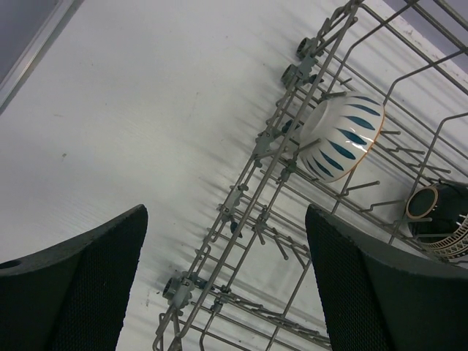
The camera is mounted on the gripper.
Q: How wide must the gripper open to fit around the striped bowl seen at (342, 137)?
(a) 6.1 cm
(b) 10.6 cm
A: (b) 10.6 cm
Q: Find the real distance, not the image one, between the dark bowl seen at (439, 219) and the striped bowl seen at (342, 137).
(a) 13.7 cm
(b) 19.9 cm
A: (b) 19.9 cm
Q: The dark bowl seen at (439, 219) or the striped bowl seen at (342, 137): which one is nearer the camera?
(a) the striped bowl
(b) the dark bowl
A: (a) the striped bowl
